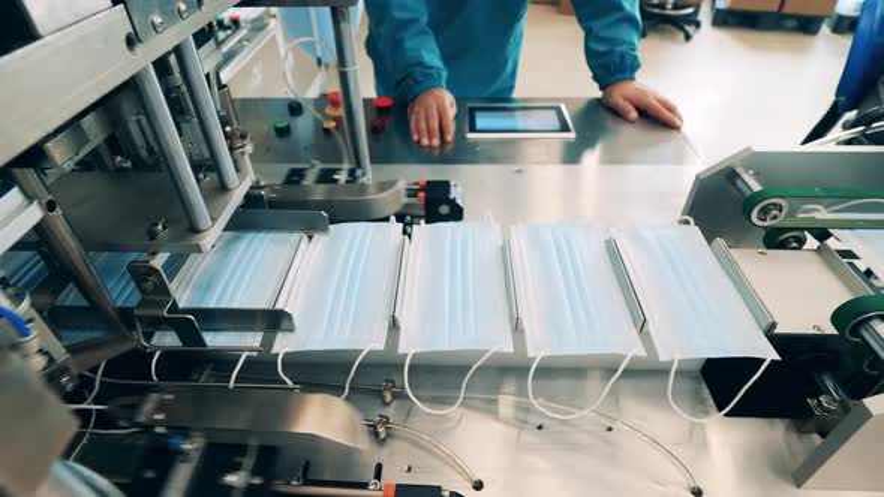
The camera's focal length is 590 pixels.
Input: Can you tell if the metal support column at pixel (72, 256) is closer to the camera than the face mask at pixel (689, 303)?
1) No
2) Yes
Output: 2
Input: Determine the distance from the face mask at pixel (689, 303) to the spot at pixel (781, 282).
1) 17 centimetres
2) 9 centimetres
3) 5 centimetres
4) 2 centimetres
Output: 2
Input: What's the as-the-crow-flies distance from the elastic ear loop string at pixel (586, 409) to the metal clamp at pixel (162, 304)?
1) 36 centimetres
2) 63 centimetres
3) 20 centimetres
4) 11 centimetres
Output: 1
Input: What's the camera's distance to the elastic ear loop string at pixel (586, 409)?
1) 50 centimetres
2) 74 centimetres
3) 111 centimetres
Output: 1
